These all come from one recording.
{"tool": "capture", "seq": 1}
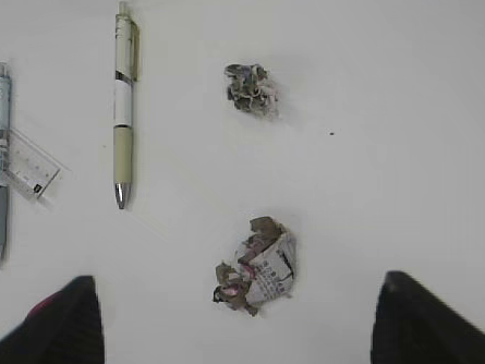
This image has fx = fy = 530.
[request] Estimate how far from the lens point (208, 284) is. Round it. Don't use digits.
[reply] thirteen inches
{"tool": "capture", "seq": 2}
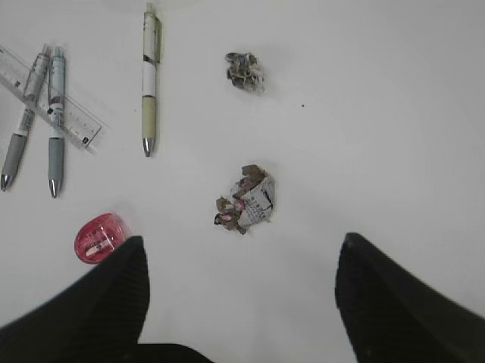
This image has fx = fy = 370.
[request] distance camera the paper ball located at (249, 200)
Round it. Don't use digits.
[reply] eleven inches
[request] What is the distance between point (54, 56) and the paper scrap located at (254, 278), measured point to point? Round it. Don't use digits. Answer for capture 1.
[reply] nine inches
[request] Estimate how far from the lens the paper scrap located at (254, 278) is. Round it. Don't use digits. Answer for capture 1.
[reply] twelve inches
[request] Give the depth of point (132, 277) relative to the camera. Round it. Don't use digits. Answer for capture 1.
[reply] thirteen inches
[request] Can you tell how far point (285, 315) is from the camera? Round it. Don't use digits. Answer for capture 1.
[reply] twelve inches
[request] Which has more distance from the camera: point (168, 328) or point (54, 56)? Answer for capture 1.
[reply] point (54, 56)
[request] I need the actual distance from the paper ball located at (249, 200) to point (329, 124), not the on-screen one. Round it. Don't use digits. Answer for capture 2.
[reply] four inches
